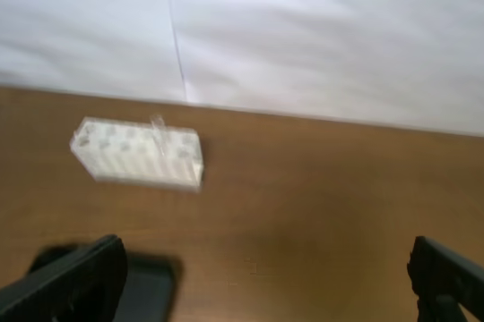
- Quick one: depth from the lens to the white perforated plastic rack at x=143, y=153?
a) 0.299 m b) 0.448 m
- b
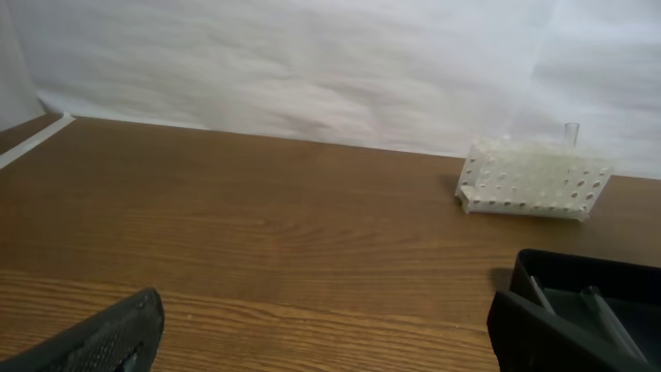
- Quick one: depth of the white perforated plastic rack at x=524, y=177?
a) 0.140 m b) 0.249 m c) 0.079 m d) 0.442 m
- d
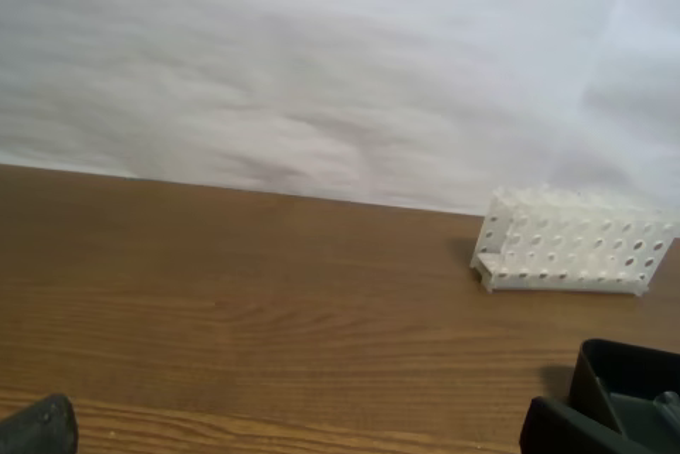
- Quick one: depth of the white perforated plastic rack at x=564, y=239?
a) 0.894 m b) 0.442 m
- b
